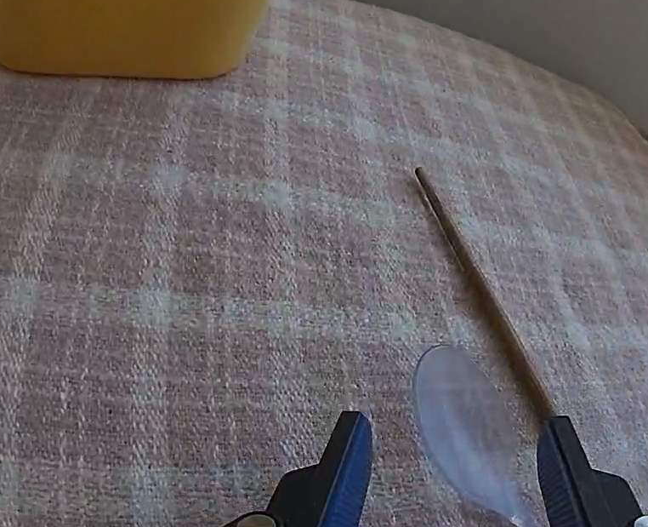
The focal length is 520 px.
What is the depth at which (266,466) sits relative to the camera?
13.2cm

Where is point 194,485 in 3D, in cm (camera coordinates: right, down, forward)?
(-3.5, 5.4, 12.3)

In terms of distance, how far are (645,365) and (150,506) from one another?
208mm

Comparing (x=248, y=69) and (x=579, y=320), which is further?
(x=248, y=69)

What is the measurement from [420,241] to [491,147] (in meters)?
0.091

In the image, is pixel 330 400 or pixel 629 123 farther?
pixel 629 123

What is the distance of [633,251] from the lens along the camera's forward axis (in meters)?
0.251

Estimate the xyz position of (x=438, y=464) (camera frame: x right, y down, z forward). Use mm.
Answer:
(32, 60, 146)

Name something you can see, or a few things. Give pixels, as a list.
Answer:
- clear spoon (463, 430)

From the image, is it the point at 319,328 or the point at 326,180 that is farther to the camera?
the point at 326,180

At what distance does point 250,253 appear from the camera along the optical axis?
0.170m

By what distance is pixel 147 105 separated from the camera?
19.4 centimetres

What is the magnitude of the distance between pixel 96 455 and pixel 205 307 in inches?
2.13

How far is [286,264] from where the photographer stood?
0.566ft

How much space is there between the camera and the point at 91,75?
0.192 meters

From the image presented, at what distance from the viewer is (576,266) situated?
0.225m

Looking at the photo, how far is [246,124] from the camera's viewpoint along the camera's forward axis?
0.672ft

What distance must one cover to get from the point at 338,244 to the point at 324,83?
0.096m
